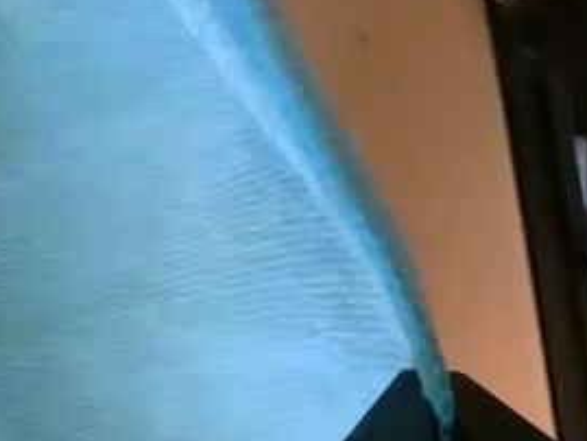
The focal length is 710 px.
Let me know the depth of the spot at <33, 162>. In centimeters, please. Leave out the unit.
19.6

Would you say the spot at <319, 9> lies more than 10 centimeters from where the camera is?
yes

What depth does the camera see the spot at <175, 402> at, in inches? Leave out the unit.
7.5

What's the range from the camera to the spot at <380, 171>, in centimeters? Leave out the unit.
21.2

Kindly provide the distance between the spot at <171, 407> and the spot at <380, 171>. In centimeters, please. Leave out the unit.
9.0

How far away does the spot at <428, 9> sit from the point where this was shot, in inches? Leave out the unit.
8.4

